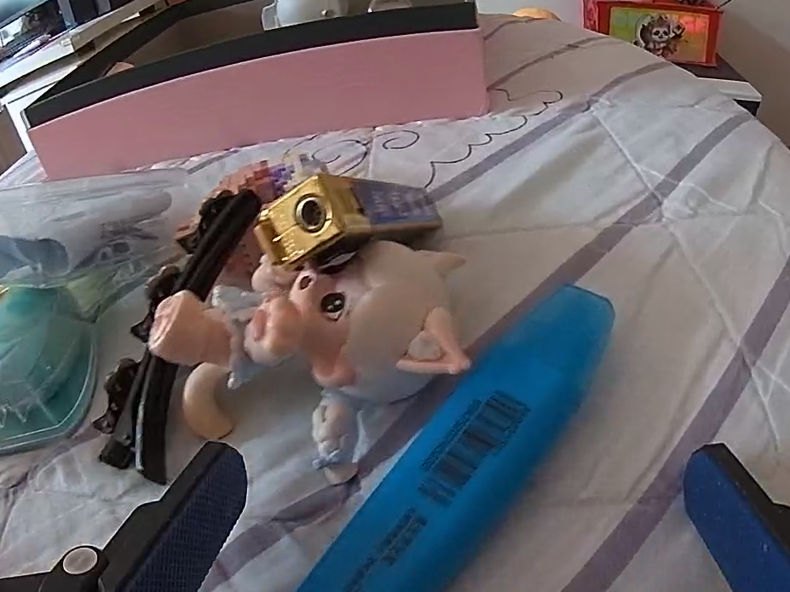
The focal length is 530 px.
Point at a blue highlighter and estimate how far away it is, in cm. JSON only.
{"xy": [459, 476], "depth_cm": 10.2}
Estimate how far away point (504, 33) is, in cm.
34.5
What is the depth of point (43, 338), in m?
0.130
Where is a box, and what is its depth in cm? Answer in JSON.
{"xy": [672, 30], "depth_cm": 107.4}
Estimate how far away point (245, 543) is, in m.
0.106
